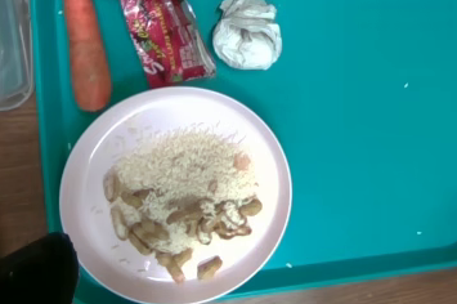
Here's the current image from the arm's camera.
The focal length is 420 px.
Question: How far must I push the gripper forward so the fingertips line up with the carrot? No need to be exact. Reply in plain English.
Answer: Counting only the direction the gripper points, the carrot is ahead of the jaw tips by 22cm.

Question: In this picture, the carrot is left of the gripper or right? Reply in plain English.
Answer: The lateral correction needed for the carrot is to the left.

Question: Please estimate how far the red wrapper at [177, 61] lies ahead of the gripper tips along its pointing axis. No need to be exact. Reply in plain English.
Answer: In the gripper's forward direction, the gap from the tips to the red wrapper measures 25cm.

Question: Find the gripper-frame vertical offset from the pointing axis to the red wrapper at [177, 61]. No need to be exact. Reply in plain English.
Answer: In the gripper's own frame, the vertical correction needed to align with the red wrapper at [177, 61] is 4cm down.

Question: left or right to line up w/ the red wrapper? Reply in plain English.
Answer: The lateral correction needed for the red wrapper is to the left.

